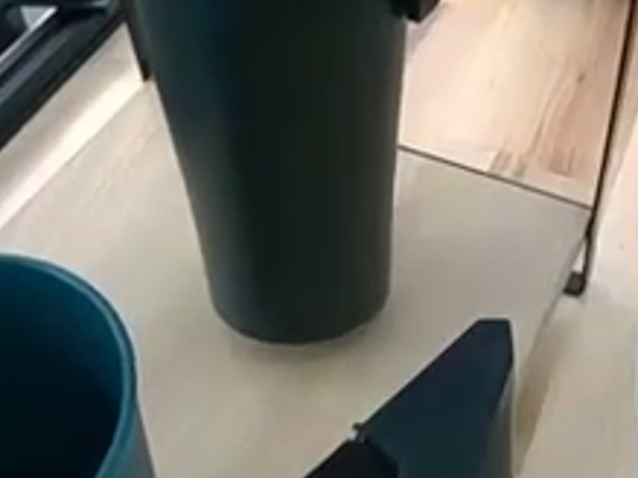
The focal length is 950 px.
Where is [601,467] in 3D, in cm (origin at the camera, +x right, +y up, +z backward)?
(10.2, -8.2, -33.0)

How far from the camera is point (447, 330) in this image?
322 mm

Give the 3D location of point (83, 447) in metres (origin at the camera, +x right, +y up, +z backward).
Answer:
(-0.059, -0.054, -0.263)

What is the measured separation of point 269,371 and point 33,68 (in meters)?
0.234

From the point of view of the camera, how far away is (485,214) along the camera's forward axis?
0.353 metres

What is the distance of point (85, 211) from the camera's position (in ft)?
1.225

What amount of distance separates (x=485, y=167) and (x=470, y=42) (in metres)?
0.091

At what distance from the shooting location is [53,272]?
0.216 meters

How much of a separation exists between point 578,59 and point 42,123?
26.3 cm

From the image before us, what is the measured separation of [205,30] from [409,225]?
140mm

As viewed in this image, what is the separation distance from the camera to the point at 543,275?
1.091 feet

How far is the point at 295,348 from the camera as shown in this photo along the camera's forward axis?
1.065ft

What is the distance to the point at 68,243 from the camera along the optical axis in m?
0.364

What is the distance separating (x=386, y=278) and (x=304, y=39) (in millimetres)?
111

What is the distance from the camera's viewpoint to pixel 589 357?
36.0 centimetres

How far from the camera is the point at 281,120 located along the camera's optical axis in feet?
0.832

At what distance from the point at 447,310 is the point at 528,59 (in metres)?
0.196

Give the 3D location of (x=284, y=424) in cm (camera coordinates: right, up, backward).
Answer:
(-0.9, -5.8, -30.7)
